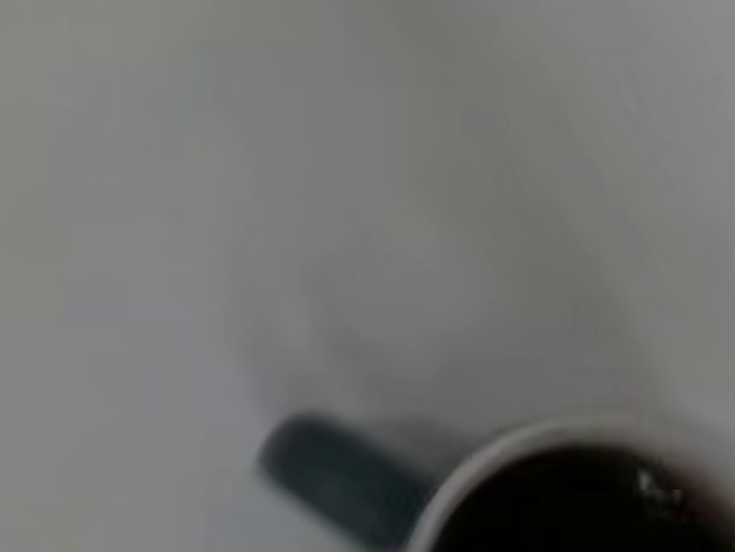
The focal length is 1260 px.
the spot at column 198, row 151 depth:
14 inches.
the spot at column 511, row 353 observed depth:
13 inches.
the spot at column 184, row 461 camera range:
13 inches.
